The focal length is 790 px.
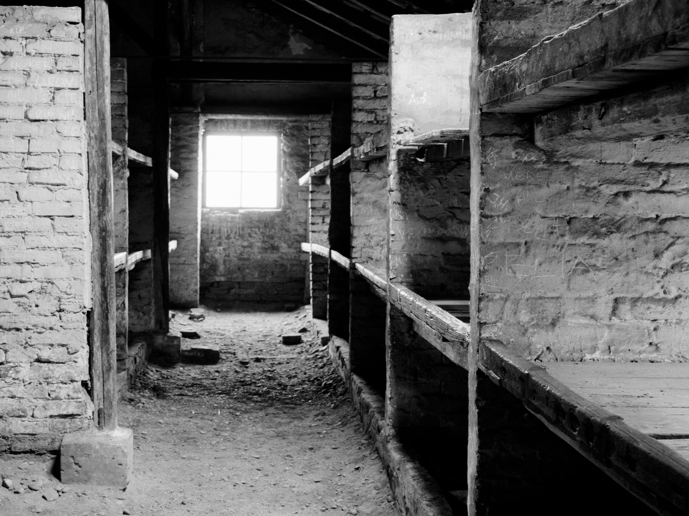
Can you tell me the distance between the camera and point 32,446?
453cm

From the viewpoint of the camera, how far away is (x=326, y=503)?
4.57 meters

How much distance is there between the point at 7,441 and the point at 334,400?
276cm

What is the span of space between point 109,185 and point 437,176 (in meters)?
1.86

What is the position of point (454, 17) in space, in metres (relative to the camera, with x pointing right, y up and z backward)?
(0.62, 1.38, -4.64)

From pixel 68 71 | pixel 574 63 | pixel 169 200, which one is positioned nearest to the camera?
pixel 574 63

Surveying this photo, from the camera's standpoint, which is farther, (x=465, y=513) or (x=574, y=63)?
(x=465, y=513)

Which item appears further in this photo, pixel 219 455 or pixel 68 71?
pixel 219 455

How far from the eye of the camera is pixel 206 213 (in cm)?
1195

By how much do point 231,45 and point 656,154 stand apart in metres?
5.06

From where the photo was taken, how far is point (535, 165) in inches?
103

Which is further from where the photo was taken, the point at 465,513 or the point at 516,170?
the point at 465,513

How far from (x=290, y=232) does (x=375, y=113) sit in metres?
5.95

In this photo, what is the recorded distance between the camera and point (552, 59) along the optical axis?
2037 mm

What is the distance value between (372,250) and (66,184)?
7.38ft

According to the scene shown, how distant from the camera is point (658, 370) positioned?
8.21 feet

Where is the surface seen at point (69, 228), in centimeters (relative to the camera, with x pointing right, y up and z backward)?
(-156, 17, -437)

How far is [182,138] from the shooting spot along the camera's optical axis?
10.6 m

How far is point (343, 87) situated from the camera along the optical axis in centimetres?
970

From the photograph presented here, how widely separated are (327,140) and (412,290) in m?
6.84

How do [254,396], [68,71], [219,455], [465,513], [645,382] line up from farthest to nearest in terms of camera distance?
[254,396], [219,455], [68,71], [465,513], [645,382]

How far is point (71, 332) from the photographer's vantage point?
449cm

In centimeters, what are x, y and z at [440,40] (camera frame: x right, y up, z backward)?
(54, 125, -461)
